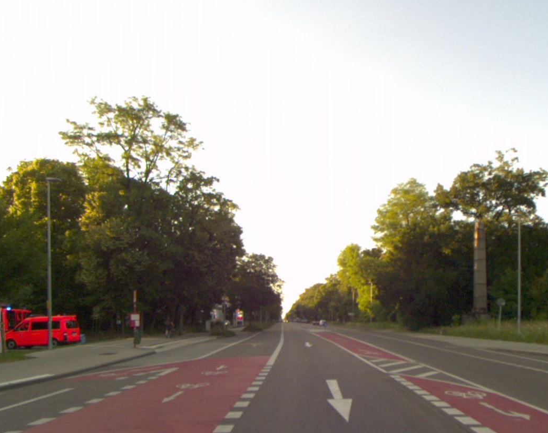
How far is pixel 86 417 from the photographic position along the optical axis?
840 centimetres

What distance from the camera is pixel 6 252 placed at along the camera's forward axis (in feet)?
62.6

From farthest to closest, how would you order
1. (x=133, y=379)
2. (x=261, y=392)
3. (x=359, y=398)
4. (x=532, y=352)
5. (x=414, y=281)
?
(x=414, y=281)
(x=532, y=352)
(x=133, y=379)
(x=261, y=392)
(x=359, y=398)

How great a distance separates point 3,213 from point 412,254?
44.6 meters

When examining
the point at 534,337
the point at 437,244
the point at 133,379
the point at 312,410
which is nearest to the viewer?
the point at 312,410

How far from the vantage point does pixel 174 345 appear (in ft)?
95.3

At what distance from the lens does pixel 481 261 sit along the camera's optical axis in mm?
50026

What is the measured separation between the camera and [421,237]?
5481 cm

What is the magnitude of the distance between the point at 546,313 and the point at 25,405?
41.8 meters

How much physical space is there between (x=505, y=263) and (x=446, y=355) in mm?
32166

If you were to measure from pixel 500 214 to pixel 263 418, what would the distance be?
183 ft

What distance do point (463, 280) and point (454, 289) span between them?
8.09ft

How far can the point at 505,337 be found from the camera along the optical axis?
103 ft

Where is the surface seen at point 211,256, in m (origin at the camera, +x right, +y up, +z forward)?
(-5.56, -3.74, 44.13)

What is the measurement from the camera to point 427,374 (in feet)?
44.0

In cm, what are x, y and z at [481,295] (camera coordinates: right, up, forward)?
(2229, -833, 4927)

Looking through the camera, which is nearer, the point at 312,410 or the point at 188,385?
the point at 312,410

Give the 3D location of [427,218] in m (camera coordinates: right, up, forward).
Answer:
(18.55, -0.33, 57.63)

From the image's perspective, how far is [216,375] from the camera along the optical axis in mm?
14227

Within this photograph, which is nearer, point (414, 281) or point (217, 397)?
point (217, 397)

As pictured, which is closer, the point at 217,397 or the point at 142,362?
the point at 217,397

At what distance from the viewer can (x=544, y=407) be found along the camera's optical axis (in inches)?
320

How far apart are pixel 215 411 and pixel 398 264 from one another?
153 ft
